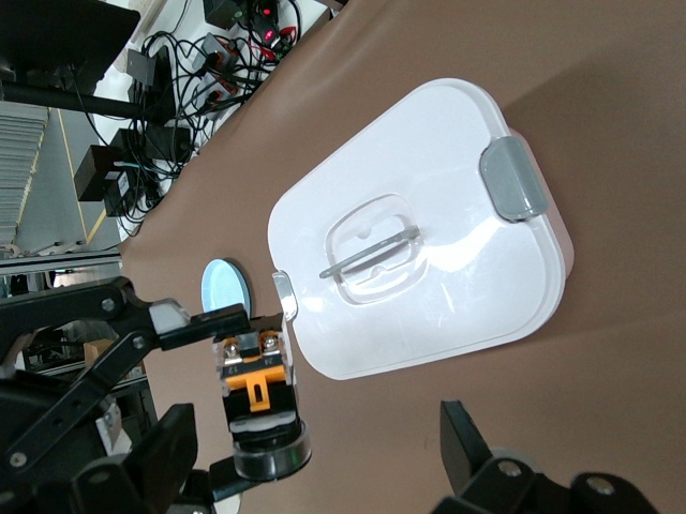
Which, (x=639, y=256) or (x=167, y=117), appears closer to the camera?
(x=639, y=256)

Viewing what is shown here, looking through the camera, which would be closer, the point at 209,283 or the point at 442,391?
the point at 442,391

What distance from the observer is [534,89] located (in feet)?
1.457

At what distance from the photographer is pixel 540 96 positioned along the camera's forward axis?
44.0 centimetres

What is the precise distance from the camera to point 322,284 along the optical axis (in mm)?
475

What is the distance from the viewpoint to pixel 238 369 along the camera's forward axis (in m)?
0.167

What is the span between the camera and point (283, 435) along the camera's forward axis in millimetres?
170

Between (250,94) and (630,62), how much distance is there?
2.023 ft

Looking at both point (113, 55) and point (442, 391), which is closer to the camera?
point (442, 391)

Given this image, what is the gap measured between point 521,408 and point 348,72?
0.516 metres

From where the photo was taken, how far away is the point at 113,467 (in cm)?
10.6

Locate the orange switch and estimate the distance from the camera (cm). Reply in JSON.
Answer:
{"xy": [257, 396], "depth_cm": 16.9}

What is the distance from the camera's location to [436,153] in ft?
1.176

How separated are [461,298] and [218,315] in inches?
9.34

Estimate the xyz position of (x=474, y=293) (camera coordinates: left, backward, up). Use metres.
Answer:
(-0.108, -0.347, -0.030)

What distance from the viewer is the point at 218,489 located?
0.593 feet

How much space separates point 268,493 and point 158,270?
0.663 metres

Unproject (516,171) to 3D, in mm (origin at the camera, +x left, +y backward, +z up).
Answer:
(-128, -311, 66)
